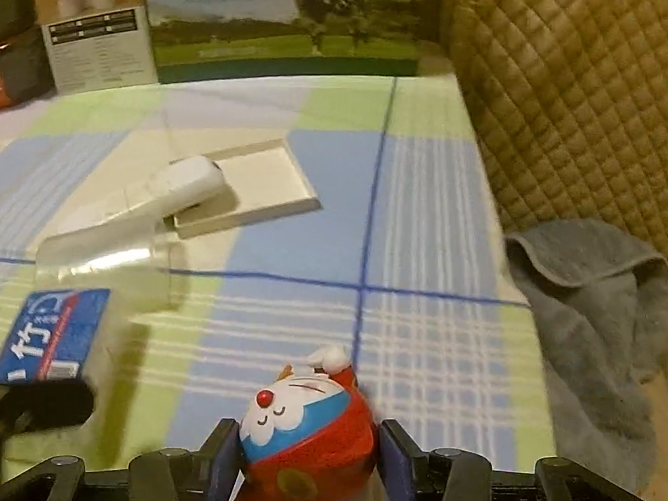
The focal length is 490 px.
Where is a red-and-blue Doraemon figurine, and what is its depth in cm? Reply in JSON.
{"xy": [310, 450], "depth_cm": 11.5}
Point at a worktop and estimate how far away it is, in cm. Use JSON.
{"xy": [442, 226], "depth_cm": 29.1}
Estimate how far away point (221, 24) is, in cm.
42.4
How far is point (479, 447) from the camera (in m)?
0.192
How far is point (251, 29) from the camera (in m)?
0.429
